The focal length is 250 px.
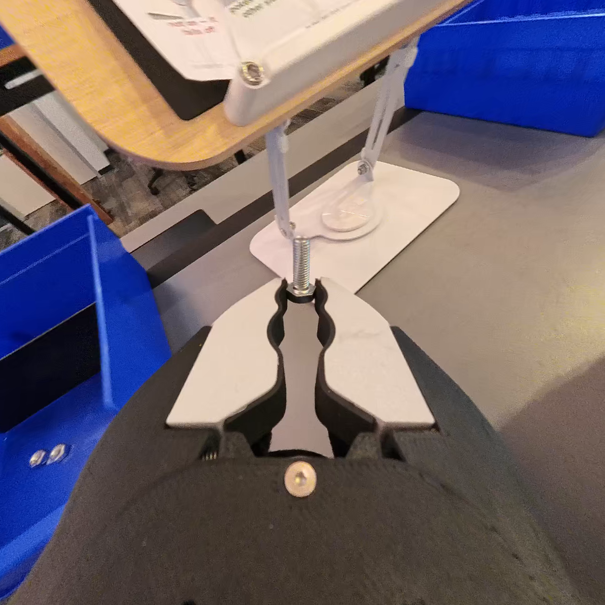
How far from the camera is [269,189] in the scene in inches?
16.06

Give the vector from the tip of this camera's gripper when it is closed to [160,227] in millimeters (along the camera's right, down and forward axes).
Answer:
(-239, -115, 286)

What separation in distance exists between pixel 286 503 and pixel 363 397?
0.032m

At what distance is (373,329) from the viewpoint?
9.3cm

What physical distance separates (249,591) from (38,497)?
30.9 cm

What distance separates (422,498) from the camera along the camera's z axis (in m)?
0.046

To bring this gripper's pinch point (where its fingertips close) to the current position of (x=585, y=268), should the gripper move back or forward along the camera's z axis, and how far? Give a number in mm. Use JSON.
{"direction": "forward", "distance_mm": 65}

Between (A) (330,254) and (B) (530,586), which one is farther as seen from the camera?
(A) (330,254)

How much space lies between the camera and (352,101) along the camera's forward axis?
514 mm

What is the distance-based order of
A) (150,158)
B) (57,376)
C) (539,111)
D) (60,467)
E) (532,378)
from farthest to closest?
(539,111)
(57,376)
(60,467)
(532,378)
(150,158)

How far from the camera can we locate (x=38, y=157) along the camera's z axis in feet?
5.786

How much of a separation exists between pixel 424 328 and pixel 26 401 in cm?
38.8

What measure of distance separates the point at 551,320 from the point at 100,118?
316 mm

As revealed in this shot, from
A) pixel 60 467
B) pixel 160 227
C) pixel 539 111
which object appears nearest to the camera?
pixel 60 467

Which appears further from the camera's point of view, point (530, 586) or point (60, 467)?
point (60, 467)

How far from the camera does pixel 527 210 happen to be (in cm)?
25.5

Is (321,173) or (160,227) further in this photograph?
(160,227)

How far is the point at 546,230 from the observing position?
23.7 centimetres

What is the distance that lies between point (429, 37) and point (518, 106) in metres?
0.149

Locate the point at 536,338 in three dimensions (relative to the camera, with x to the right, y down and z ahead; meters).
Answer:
(0.174, 0.027, 0.189)

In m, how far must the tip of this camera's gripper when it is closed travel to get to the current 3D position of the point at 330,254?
0.154

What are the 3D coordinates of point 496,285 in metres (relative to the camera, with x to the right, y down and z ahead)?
(0.168, -0.015, 0.220)

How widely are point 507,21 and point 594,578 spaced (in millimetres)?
468

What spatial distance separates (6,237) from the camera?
2697 mm

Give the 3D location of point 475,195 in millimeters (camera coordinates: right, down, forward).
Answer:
(194, -120, 285)

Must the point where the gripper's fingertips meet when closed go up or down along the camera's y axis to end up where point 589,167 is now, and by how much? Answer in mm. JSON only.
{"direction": "up", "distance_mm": 130}

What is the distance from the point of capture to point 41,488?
0.727ft
